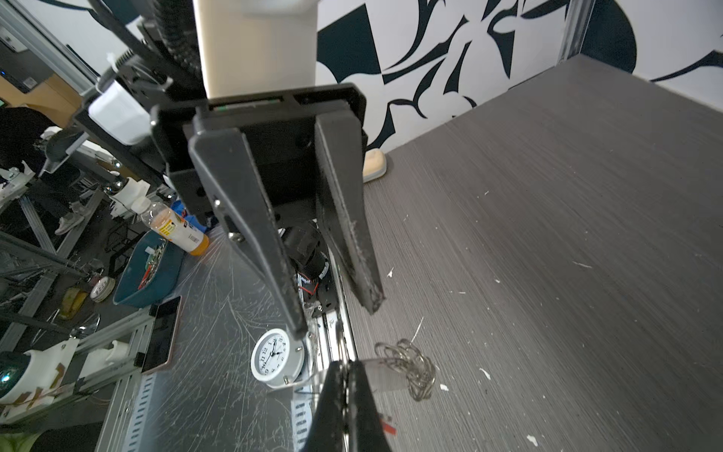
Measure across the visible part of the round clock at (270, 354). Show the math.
True size ≈ 9.5 cm
Edges: (254, 346), (300, 370)
Size in the image = √((300 − 254)² + (370 − 346)²) = 52 px
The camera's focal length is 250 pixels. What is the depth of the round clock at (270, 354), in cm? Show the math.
Depth = focal length × true size / size in the image = 250 × 9.5 / 52 = 45.7 cm
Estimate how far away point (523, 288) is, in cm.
39.3
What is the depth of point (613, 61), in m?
0.58
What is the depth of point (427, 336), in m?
0.41
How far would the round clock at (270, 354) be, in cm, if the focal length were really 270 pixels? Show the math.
Depth = focal length × true size / size in the image = 270 × 9.5 / 52 = 49.3 cm
